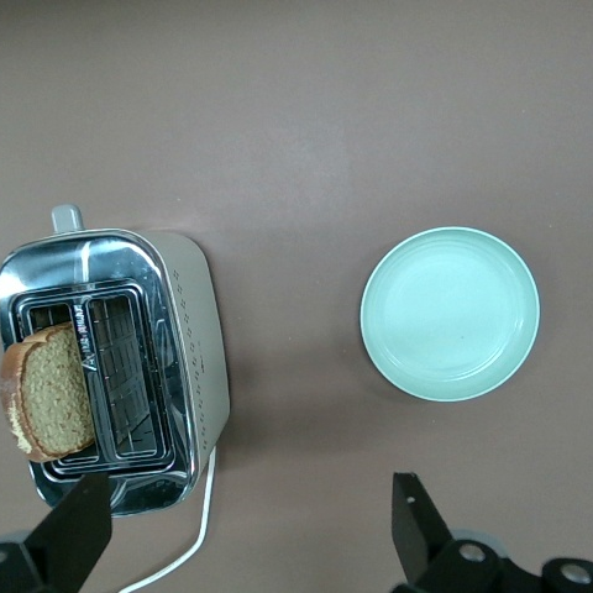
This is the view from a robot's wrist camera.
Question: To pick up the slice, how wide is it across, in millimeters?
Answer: 72mm.

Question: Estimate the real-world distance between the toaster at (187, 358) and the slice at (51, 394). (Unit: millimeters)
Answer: 112mm.

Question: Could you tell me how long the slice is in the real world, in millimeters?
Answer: 102mm.

